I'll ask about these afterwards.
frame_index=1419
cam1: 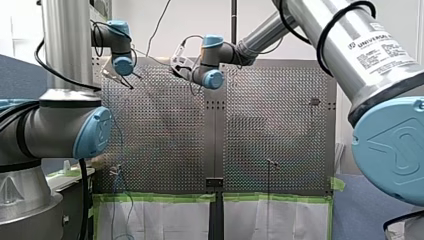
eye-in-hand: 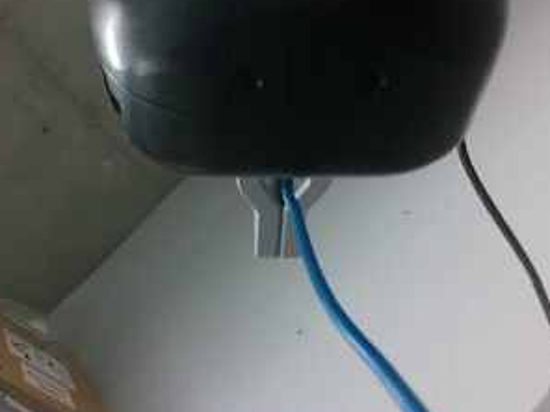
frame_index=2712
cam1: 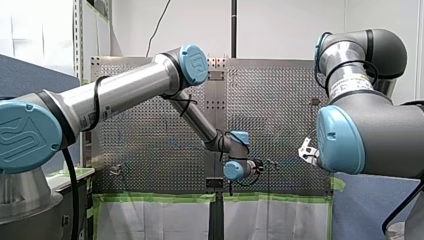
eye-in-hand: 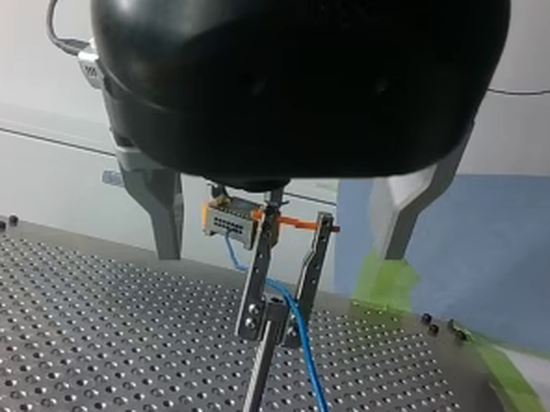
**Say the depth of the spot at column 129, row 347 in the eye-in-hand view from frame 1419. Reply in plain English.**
Around 1.71 m.

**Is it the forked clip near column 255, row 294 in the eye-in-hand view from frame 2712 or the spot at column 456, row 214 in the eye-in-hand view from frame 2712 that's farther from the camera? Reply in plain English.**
The spot at column 456, row 214 in the eye-in-hand view from frame 2712 is more distant.

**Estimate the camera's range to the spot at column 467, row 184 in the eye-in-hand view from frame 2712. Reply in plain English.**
Maybe 1.08 m.

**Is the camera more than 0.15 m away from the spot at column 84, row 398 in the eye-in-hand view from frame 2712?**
yes

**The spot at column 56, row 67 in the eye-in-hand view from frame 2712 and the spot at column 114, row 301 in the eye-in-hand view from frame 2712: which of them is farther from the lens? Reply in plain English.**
The more distant is the spot at column 56, row 67 in the eye-in-hand view from frame 2712.

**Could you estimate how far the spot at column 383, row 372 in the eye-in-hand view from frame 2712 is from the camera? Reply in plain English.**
It's about 0.50 m away.

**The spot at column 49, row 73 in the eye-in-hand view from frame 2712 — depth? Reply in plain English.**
About 1.22 m.

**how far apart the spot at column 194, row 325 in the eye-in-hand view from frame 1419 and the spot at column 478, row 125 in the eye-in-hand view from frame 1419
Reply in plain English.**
I get 0.94 m.

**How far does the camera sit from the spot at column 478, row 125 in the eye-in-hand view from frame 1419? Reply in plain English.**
It's roughly 1.51 m from the lens.

